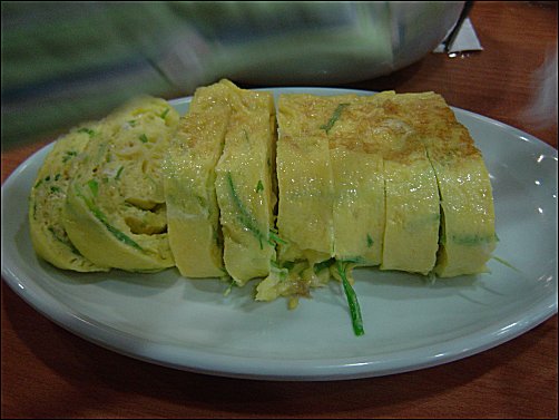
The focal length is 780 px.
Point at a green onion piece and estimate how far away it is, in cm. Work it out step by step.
Position in the image: (351, 300)
Edge pixels: (340, 261), (361, 334)
Apparent span = √((361 - 340)² + (334 - 261)²) = 76 px
Real span ≈ 2.7 cm
Distance from the camera = focal length · real span / apparent span = 780 · 2.7 / 76 = 27.7 cm
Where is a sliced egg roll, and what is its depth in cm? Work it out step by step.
Position in the image: (248, 185)
Edge pixels: (244, 283), (248, 91)
Apparent span = √((248 - 244)² + (283 - 91)²) = 192 px
Real span ≈ 6.7 cm
Distance from the camera = focal length · real span / apparent span = 780 · 6.7 / 192 = 27.2 cm
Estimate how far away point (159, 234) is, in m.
0.287
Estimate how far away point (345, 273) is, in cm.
28.4
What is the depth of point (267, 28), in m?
0.192
